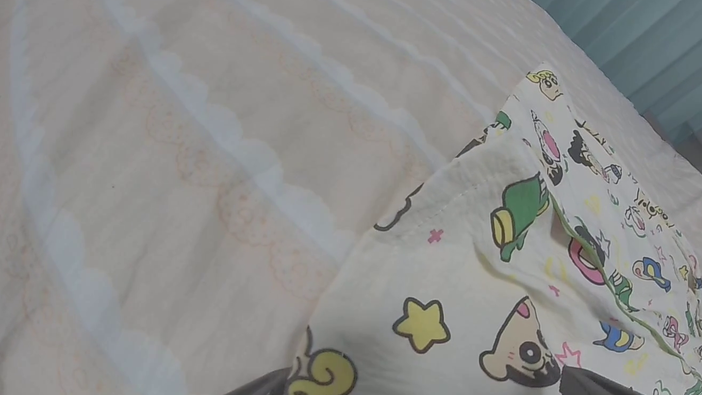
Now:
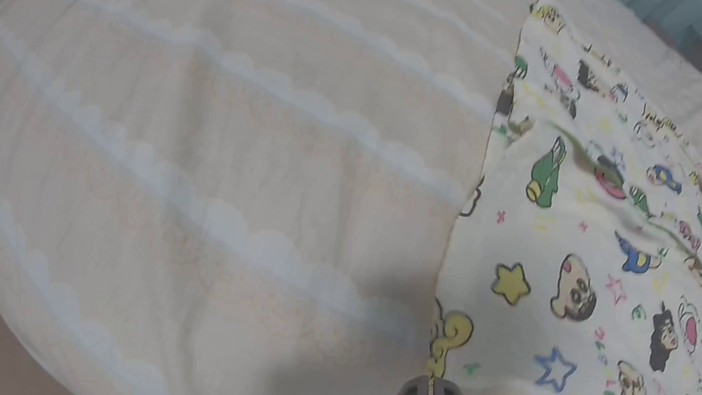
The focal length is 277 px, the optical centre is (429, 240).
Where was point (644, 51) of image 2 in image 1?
[639, 140]
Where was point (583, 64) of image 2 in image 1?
[577, 135]
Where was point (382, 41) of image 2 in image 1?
[337, 69]
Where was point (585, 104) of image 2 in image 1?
[573, 178]
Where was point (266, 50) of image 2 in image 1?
[200, 55]
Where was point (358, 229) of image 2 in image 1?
[205, 296]
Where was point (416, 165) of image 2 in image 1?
[320, 222]
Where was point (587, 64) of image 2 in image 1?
[581, 137]
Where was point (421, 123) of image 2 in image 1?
[348, 169]
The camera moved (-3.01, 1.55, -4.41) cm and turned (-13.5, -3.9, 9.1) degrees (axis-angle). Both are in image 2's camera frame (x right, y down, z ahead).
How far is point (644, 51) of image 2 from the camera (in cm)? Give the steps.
Same point in image 1: (639, 140)
Lens distortion: too large to triangulate
Depth ≈ 51.4 cm
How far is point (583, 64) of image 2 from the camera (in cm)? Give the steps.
Same point in image 1: (577, 135)
Lens distortion: too large to triangulate
Depth ≈ 25.3 cm
